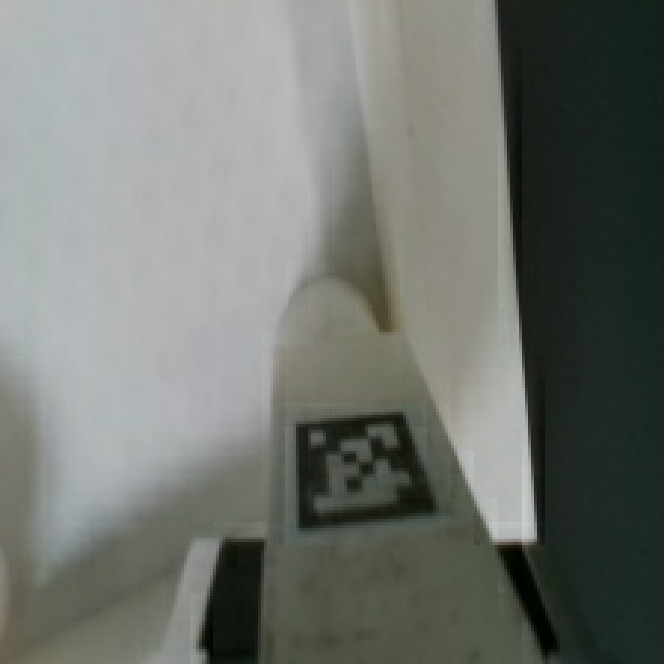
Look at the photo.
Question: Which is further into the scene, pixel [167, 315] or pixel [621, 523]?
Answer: Pixel [621, 523], by depth.

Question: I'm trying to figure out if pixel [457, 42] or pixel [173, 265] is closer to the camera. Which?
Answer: It's pixel [457, 42].

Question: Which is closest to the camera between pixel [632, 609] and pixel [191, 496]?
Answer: Pixel [191, 496] is nearer.

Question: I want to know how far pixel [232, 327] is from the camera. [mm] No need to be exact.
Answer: Pixel [232, 327] sits about 131 mm away.

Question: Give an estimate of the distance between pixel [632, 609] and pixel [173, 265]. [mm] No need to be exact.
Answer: About 169 mm apart.

